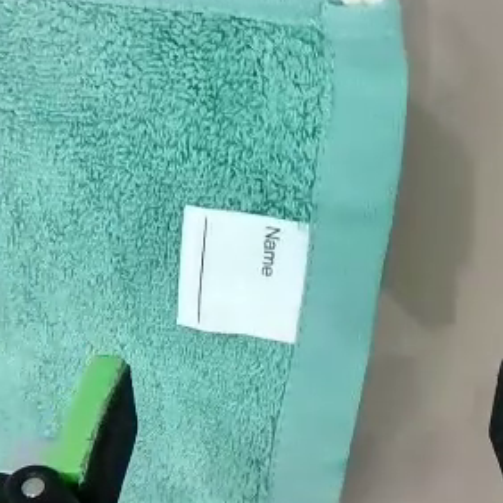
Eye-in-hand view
Input: How wide is the white label near (245, 275) where the fingers would close on it? I need it in cm. Digits only.
Output: 3.2
Input: If I'm looking through this camera, how far away is the white label near (245, 275)? I need it in cm. Digits only.
Output: 15.9
Input: What distance is there between the white label near (245, 275) and the mint green towel near (20, 179)? I need it in cm. Digits only.
Output: 6.6
